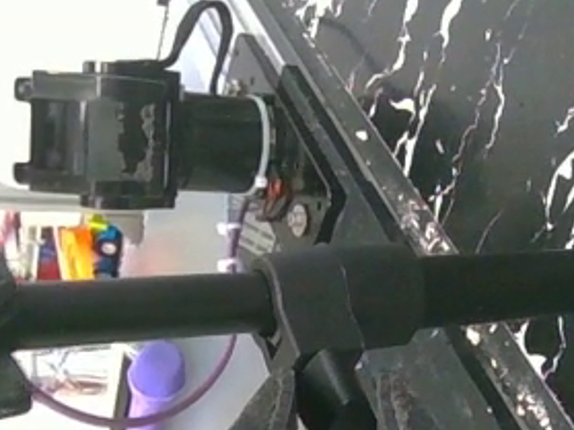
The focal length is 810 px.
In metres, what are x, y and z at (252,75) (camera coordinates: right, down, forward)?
(-0.023, -0.095, 0.570)

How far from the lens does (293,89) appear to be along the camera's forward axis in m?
0.516

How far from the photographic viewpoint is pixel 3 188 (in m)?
0.800

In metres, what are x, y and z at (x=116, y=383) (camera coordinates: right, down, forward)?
(-0.171, 0.170, 0.813)

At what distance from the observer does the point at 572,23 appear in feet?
0.948

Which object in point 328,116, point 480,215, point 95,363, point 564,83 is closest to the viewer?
point 564,83

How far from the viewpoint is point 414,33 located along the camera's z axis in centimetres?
38.7

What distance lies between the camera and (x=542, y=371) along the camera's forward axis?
0.967 ft

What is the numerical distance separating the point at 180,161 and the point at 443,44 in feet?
0.624

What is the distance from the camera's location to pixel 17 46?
2.559ft

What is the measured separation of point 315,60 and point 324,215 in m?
0.095

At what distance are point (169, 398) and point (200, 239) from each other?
0.143 metres

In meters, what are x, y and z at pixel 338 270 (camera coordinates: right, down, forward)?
(0.010, 0.011, 0.157)

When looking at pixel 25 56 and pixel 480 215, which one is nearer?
pixel 480 215

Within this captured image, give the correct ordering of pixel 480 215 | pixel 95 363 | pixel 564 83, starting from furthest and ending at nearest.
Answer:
pixel 95 363 → pixel 480 215 → pixel 564 83

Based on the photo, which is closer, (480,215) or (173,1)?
(480,215)

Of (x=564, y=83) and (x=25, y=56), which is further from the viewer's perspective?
(x=25, y=56)

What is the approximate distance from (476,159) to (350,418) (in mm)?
221

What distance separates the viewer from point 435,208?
1.198 ft

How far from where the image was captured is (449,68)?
0.359 m

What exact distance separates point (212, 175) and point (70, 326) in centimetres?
36.3

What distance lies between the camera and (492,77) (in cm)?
33.0
